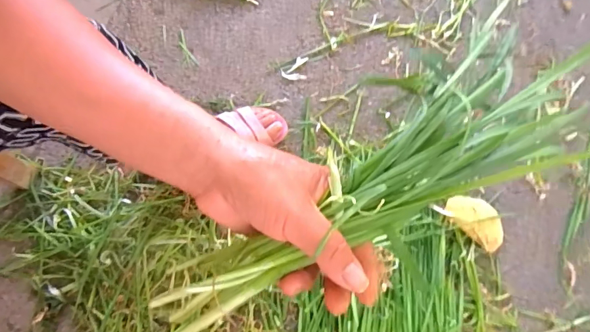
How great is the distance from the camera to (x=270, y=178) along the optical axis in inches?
10.13

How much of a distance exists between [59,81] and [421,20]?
75.5 cm

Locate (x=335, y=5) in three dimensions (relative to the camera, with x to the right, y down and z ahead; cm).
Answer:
(7.7, -31.8, 85.5)

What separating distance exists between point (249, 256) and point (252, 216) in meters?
0.033

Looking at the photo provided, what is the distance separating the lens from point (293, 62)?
81.2 cm

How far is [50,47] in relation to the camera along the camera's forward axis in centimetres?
25.7

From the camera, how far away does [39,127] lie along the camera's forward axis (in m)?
0.360

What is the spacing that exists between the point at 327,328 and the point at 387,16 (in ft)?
1.895

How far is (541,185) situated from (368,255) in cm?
63.7

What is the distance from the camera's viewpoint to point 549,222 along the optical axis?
0.787 m

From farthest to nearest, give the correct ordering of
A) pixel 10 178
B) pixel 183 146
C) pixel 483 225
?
pixel 483 225 → pixel 10 178 → pixel 183 146

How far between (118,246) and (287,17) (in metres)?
0.521

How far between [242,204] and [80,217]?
20.29 inches

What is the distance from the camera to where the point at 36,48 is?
25.5 cm

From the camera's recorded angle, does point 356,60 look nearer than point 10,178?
No

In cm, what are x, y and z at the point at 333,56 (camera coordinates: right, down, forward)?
(6.9, -20.9, 82.6)

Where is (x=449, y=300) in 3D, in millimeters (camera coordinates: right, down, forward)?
(225, 198, 708)

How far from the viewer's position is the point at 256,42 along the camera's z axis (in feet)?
2.685

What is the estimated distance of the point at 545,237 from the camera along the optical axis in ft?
2.553

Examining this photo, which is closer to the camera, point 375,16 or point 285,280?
point 285,280

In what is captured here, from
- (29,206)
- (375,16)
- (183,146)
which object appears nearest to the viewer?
(183,146)

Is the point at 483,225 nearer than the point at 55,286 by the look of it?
No

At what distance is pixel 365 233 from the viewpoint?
0.929 feet
